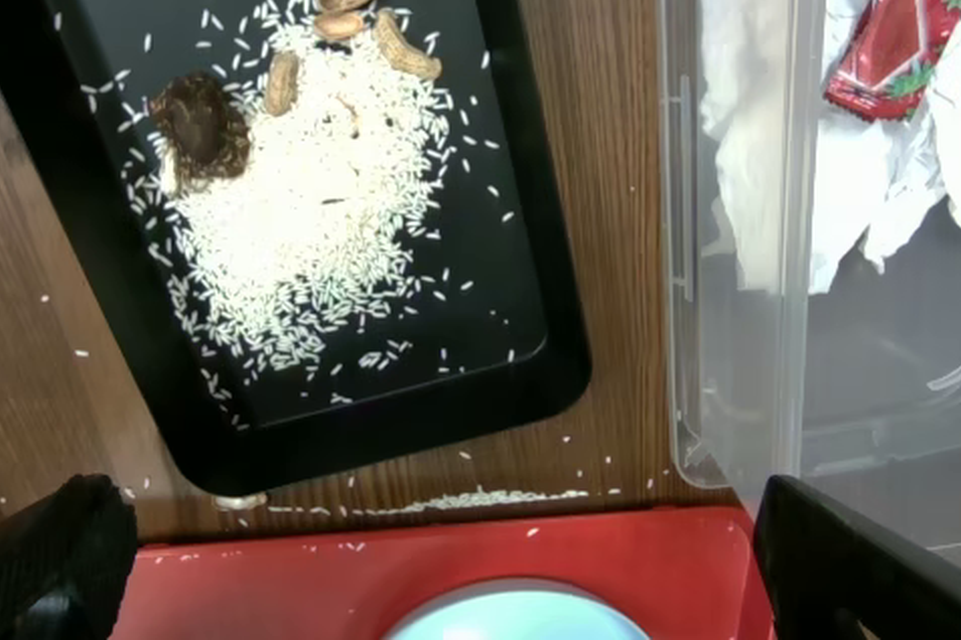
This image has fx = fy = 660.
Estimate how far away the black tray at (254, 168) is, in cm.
26.5
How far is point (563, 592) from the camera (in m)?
0.361
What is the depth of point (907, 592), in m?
0.065
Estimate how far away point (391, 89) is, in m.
0.276
